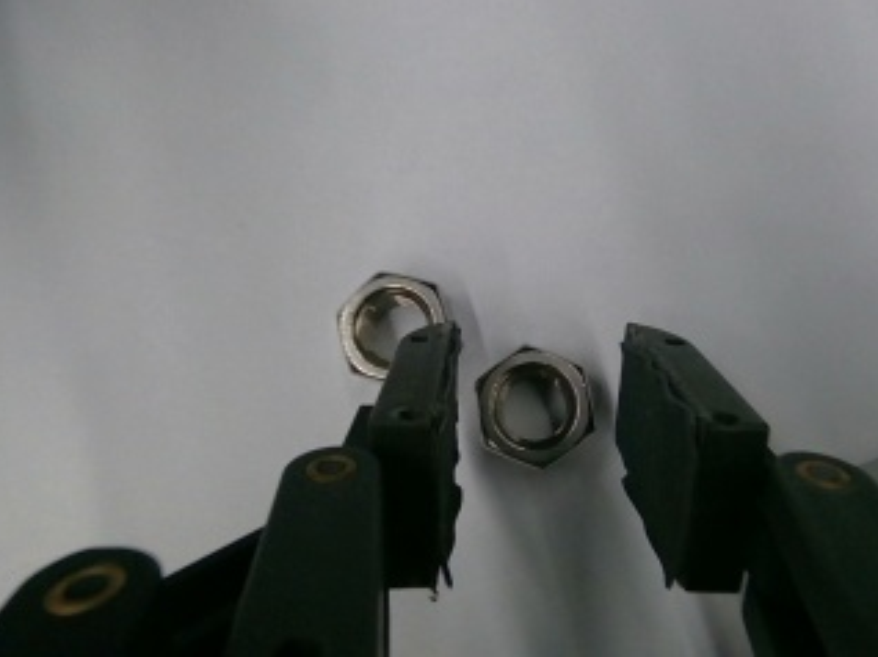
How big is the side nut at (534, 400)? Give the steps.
Actual span ≈ 2.2 cm
Endpoints: (530, 348), (541, 466)
Span in pixels = √((541 - 530)² + (466 - 348)²) = 119 px
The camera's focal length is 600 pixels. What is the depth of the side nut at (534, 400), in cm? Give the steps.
Depth = focal length × actual span / span in pixels = 600 × 2.2 / 119 = 11.1 cm
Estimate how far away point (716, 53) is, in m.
0.130
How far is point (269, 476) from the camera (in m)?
0.124
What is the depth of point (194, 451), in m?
0.127
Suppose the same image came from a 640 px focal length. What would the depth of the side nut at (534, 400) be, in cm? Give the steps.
Depth = focal length × actual span / span in pixels = 640 × 2.2 / 119 = 11.8 cm
